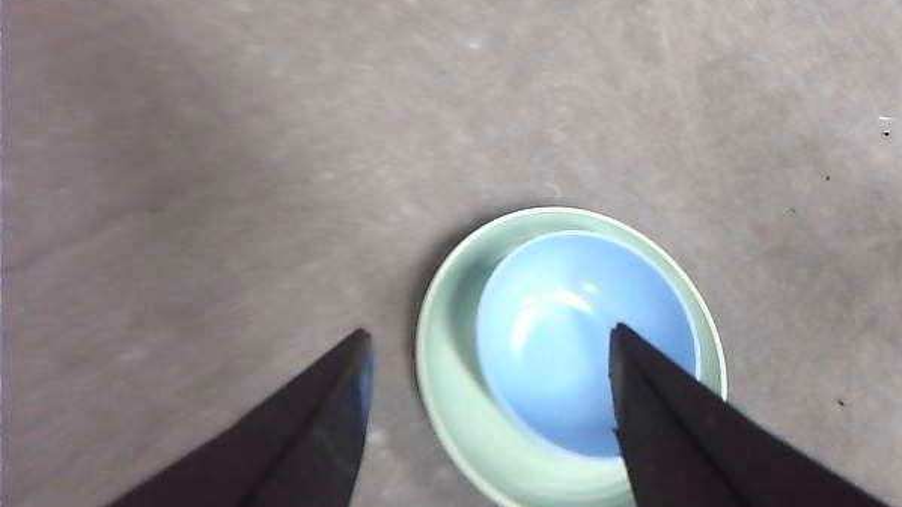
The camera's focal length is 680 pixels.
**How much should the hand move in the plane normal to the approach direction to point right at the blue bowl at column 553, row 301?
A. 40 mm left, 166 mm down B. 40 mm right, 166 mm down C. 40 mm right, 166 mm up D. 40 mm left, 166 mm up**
B. 40 mm right, 166 mm down

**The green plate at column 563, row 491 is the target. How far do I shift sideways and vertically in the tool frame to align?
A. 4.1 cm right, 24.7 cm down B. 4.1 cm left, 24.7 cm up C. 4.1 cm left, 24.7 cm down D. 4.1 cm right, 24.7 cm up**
A. 4.1 cm right, 24.7 cm down

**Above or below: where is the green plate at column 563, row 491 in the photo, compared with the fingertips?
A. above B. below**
B. below

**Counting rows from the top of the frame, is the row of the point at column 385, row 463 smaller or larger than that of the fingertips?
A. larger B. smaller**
A. larger

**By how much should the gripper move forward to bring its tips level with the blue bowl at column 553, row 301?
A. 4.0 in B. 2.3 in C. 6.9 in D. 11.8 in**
D. 11.8 in

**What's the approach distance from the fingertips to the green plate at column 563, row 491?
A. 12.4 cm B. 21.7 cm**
B. 21.7 cm

